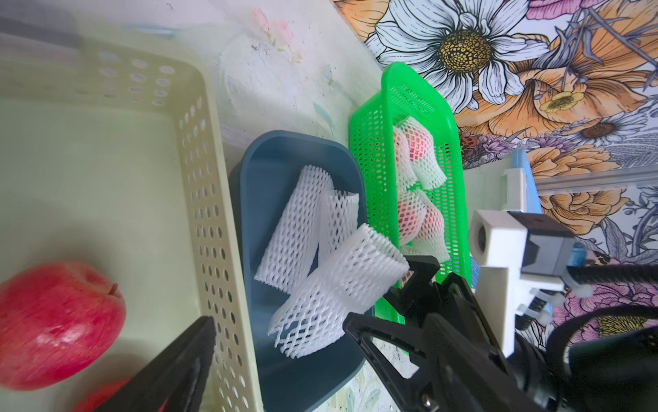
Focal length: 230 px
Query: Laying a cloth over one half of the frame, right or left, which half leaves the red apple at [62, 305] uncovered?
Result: Right.
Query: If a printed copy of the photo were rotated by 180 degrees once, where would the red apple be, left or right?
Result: Right.
